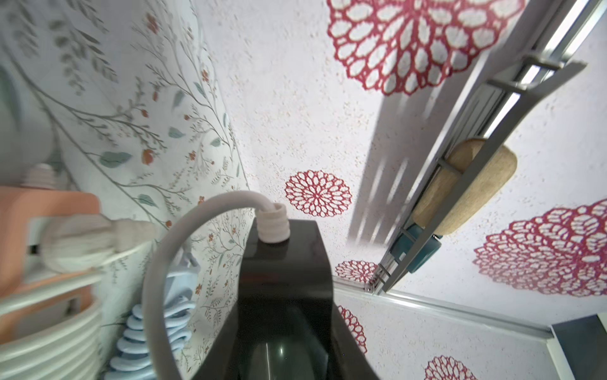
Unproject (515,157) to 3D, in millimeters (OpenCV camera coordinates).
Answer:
(239, -30, 223)

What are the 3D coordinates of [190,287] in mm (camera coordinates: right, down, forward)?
(-115, 110, 251)

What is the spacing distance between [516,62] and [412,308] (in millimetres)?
804

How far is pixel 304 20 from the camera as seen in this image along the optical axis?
28.2cm

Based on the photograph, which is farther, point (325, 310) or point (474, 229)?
point (474, 229)

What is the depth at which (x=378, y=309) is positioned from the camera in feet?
2.60

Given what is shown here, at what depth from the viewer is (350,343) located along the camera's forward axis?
65mm

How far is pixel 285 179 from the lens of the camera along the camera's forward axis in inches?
20.59

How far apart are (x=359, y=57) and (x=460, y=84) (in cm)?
14.2

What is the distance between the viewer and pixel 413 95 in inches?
12.43

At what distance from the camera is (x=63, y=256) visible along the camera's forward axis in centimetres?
11.4

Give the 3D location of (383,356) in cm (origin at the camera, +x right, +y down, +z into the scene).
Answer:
(31.8, 52.3, 70.6)

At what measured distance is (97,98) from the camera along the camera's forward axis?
17.1 cm

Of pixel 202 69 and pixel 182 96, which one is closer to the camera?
pixel 182 96

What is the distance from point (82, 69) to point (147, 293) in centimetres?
18.0

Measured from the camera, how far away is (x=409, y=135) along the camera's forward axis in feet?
1.19

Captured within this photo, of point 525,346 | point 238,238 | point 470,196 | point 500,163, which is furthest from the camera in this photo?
point 525,346

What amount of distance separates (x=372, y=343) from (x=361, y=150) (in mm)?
670

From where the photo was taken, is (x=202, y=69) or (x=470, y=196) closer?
(x=470, y=196)

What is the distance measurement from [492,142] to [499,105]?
4.07 inches

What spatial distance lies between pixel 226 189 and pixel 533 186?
1.753 ft

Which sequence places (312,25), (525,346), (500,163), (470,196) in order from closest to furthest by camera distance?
1. (500,163)
2. (470,196)
3. (312,25)
4. (525,346)

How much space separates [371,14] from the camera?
0.26 metres
